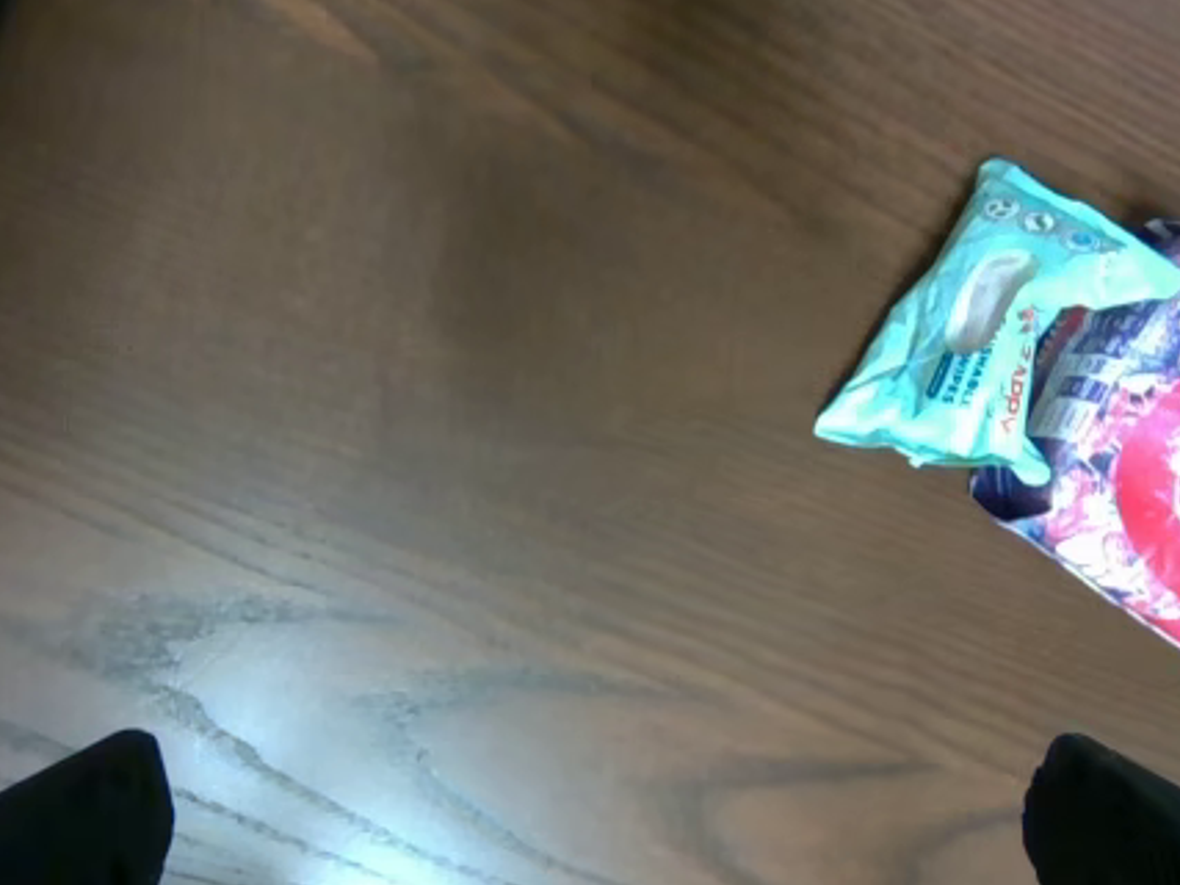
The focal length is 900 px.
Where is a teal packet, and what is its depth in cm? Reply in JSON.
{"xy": [932, 399], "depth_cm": 31.5}
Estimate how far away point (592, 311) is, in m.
0.328
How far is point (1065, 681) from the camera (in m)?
0.368
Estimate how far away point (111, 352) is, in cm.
29.9
